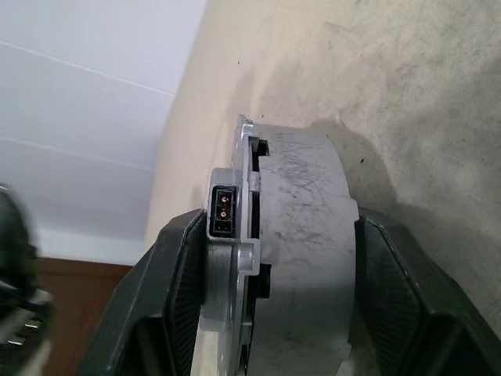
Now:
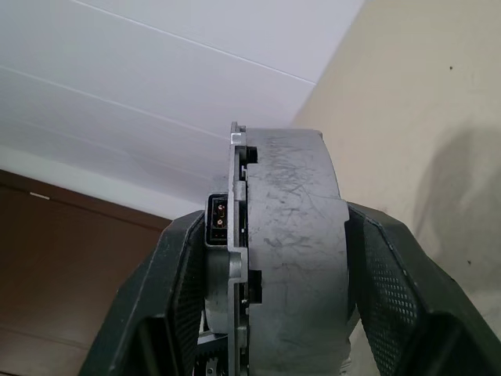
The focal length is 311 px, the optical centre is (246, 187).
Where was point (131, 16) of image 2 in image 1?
out of view
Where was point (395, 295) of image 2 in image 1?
on the gripper
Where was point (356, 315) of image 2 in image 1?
on the gripper
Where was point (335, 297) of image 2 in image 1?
on the gripper
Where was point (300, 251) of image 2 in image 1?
moved
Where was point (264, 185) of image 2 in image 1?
moved
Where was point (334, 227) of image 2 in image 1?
moved
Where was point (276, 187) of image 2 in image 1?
moved
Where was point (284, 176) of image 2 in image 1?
moved
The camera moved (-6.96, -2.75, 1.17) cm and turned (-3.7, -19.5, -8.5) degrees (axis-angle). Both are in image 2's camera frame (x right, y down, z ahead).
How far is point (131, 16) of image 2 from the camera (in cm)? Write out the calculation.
In image 1: out of view, so can't triangulate
Depth by eye ≈ 67.5 cm
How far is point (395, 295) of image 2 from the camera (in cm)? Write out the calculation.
In image 1: it moves with the camera, so can't triangulate
Depth by eye ≈ 6.5 cm
